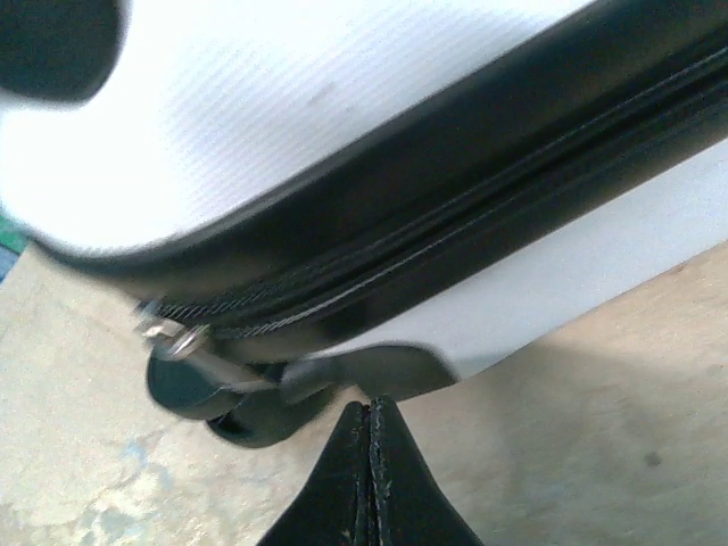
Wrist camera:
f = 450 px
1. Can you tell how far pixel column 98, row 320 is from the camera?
around 10.3 in
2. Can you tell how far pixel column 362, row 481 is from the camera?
around 2.5 in
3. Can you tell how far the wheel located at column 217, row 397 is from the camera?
around 5.5 in
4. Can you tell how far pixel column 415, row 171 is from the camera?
around 2.5 in
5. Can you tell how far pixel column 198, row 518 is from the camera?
around 7.0 in
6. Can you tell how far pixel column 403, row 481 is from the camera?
around 2.4 in
